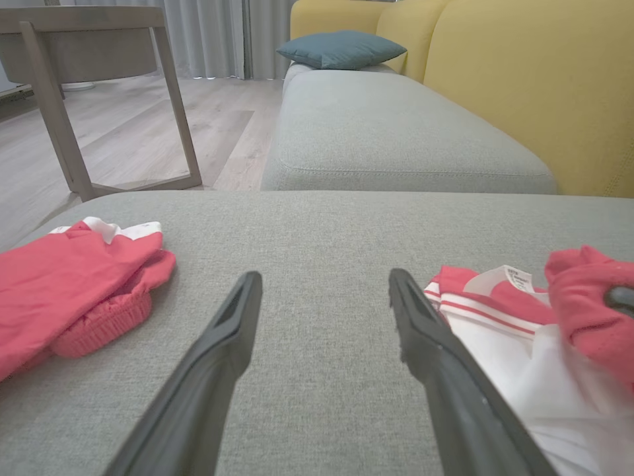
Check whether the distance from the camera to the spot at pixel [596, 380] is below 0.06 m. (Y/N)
N
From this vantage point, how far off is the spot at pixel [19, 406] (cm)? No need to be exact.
17 cm
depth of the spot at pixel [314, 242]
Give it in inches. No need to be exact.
12 in
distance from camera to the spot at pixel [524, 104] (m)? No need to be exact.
0.76 m
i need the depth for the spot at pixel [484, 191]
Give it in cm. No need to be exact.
59 cm
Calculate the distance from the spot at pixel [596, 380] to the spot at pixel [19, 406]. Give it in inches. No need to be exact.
12 in
